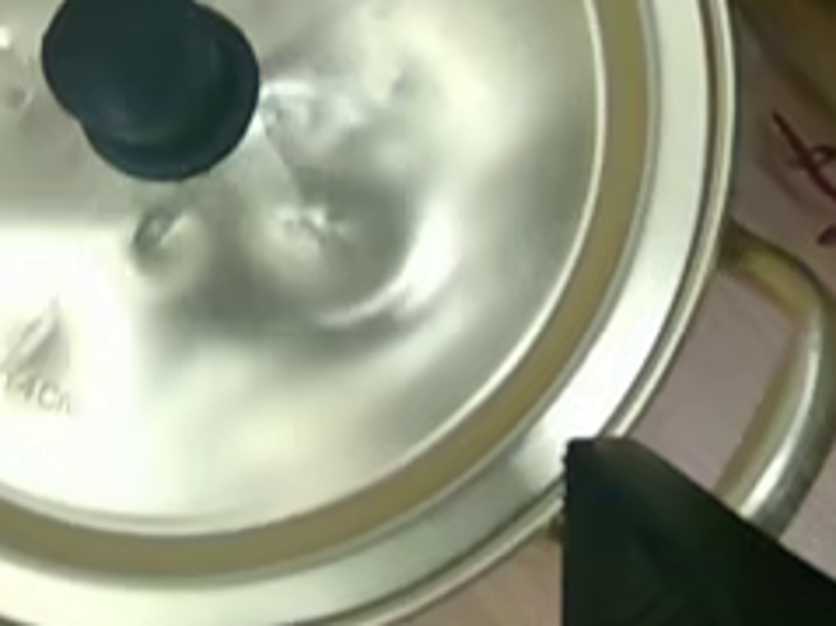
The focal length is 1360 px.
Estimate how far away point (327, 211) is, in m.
0.202
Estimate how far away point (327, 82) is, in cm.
20.4
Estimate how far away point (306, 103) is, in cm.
20.4
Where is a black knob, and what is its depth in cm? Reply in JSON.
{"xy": [152, 75], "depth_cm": 18.1}
